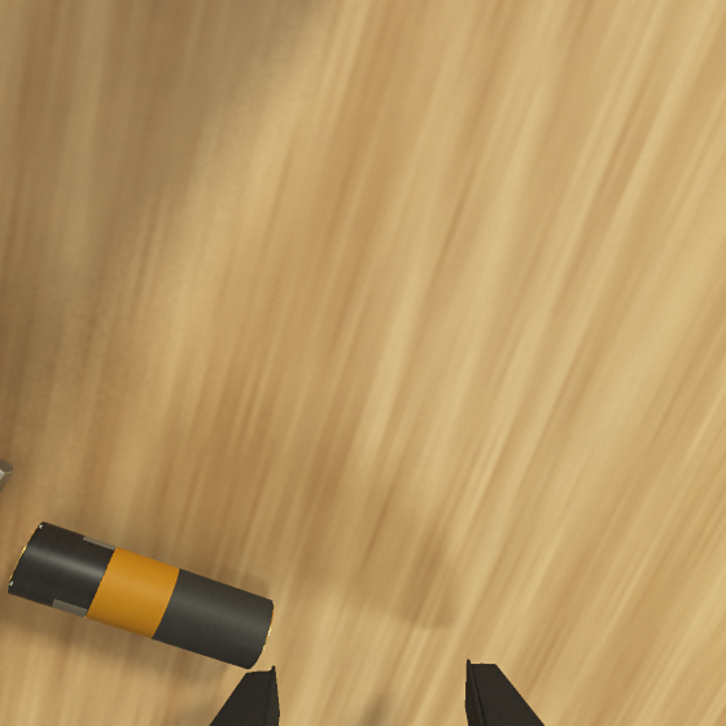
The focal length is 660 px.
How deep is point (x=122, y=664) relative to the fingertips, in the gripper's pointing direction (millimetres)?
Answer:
Approx. 13 millimetres.
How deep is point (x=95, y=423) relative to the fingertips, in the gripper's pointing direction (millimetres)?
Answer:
Approx. 15 millimetres.
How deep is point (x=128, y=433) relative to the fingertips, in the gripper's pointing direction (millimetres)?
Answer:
Approx. 15 millimetres.
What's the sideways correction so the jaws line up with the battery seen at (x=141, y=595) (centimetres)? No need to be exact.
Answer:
4 centimetres to the left.
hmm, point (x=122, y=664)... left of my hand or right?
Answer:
Left.
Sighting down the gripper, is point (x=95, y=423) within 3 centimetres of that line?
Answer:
No.
